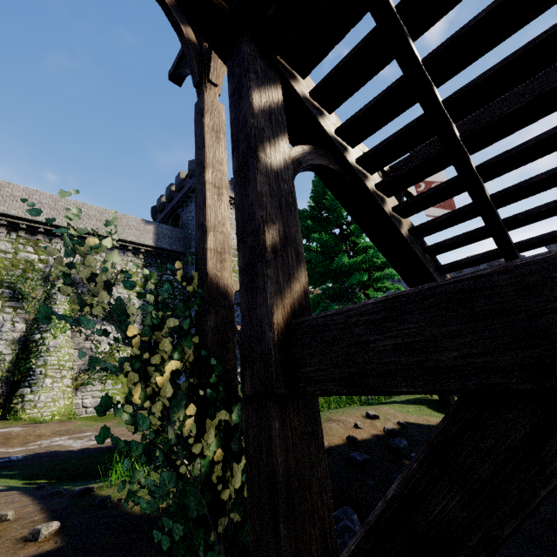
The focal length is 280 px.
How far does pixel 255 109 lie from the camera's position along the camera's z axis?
2.03 metres

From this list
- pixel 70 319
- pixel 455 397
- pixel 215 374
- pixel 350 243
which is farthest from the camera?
pixel 350 243

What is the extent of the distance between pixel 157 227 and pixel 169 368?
2731 cm

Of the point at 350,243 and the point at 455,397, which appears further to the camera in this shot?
the point at 350,243

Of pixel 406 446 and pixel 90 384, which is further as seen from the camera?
pixel 90 384

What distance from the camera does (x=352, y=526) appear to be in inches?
94.3

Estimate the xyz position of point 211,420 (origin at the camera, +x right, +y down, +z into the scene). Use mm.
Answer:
(-533, 1124, 2199)

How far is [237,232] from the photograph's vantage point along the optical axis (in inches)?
75.0

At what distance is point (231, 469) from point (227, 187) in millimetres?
2966

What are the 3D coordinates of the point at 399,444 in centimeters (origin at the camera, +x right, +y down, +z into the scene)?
(177, 241, 405)

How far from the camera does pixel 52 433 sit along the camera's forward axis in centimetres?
1331

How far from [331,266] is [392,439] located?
6454 millimetres

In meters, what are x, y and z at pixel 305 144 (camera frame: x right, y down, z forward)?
(0.28, -1.38, 2.85)

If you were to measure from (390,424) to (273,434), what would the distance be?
14.5 feet

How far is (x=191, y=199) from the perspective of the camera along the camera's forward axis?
93.0 feet

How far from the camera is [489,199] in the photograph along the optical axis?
283 cm

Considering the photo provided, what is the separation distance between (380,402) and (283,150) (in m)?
6.41

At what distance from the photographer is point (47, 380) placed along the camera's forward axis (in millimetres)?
17578

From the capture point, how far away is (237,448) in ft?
7.64

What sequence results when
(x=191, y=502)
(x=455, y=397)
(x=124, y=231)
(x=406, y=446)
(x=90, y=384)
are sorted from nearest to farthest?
(x=191, y=502), (x=406, y=446), (x=455, y=397), (x=90, y=384), (x=124, y=231)

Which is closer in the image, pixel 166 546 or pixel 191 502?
pixel 191 502

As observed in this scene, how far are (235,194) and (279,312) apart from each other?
0.95 m

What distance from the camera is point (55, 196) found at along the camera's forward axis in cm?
2153
